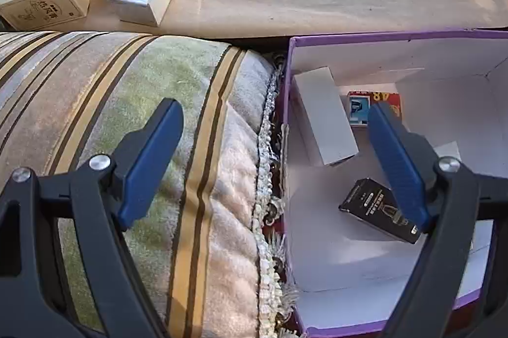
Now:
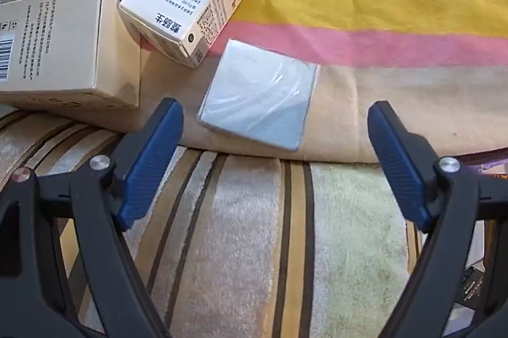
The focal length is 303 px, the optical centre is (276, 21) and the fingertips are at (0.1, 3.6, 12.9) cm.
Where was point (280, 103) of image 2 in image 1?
out of view
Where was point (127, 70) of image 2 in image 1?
out of view
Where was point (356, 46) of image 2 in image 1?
out of view
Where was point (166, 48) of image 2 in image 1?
out of view
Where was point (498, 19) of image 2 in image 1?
out of view
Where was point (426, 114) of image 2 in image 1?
[249, 7]
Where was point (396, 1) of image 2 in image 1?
out of view
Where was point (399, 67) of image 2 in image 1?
out of view
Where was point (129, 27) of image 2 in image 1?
out of view
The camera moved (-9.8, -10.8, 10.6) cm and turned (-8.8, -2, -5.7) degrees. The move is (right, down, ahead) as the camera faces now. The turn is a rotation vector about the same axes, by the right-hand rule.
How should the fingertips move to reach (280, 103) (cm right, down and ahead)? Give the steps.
In image 1: out of view, so can't triangulate
Depth by eye ≈ 12.2 cm
Right of the camera = (x - centre x) × depth / focal length = (280 - 276) × 12.2 / 303 = 0.2 cm
Down from the camera = (y - centre y) × depth / focal length = (103 - 21) × 12.2 / 303 = 3.3 cm
From the fingertips = (right, down, depth) - fingertips = (0.2, 3.3, 12.2) - (0.1, 3.6, 12.9) = (0.1, -0.3, -0.7) cm
Would closing now pinch that exact spot? yes
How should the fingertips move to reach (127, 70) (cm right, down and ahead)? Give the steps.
In image 1: out of view, so can't triangulate
Depth by eye ≈ 13.7 cm
Right of the camera ≈ -7.4 cm
Down from the camera ≈ 2.4 cm
From the fingertips = (right, down, depth) - fingertips = (-7.4, 2.4, 13.7) - (0.1, 3.6, 12.9) = (-7.5, -1.2, 0.8) cm
Would closing now pinch that exact spot? no
